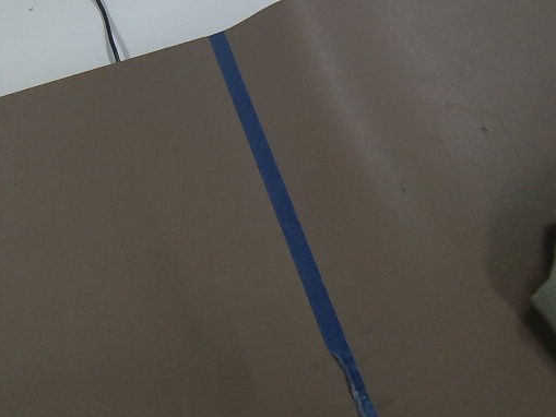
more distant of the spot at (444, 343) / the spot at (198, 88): the spot at (198, 88)
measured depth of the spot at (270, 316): 25.3 centimetres
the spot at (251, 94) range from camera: 29.6 centimetres
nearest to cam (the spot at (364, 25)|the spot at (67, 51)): the spot at (364, 25)
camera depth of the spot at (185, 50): 30.8 centimetres
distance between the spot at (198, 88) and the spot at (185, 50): 2.9 centimetres
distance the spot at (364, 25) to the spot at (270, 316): 18.6 centimetres
